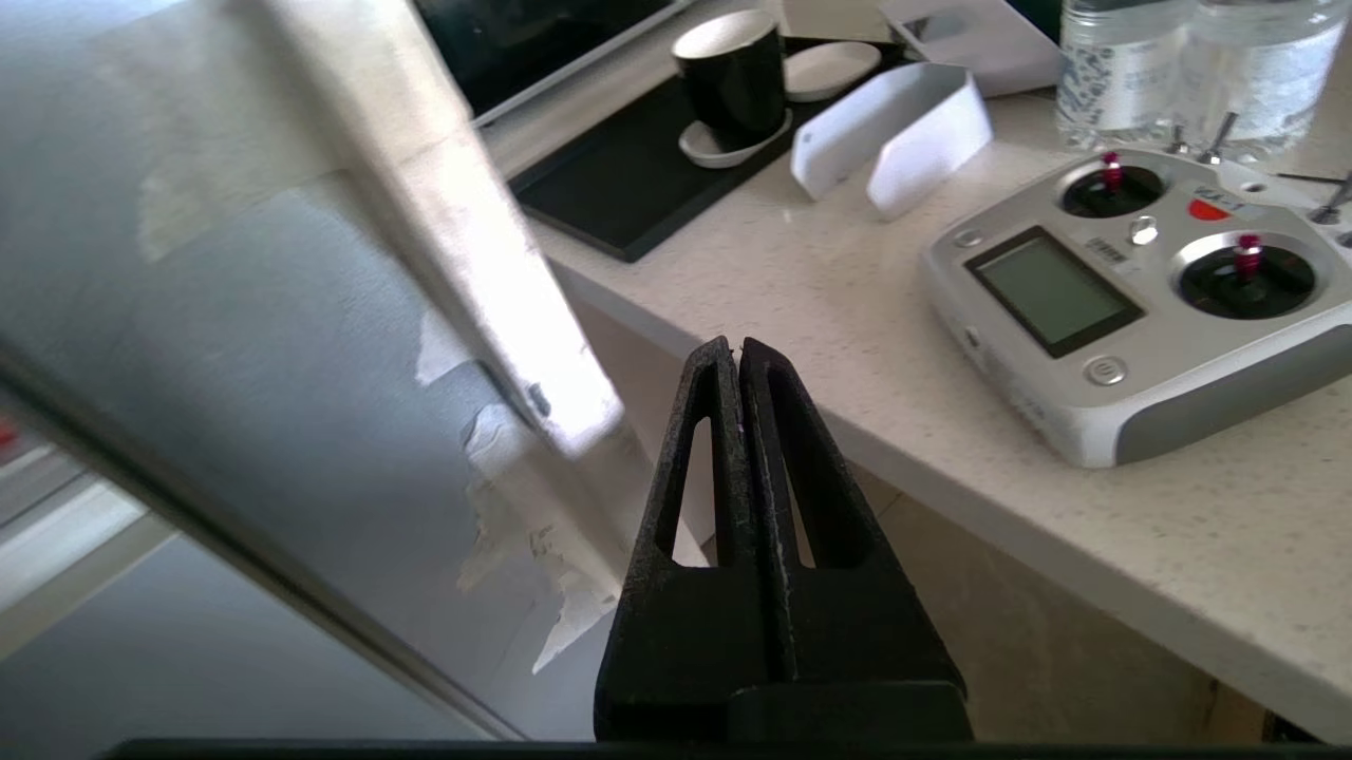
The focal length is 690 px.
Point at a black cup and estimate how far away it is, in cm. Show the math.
Pixel: (730, 51)
Endpoints: (690, 98), (782, 64)
Apparent size = √((782 - 690)² + (98 - 64)²) = 98 px
Actual size ≈ 8.2 cm
Distance from the camera = focal length · actual size / apparent size = 690 · 8.2 / 98 = 57.7 cm
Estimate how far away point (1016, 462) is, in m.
0.325
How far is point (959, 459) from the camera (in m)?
0.335
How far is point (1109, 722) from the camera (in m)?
0.947
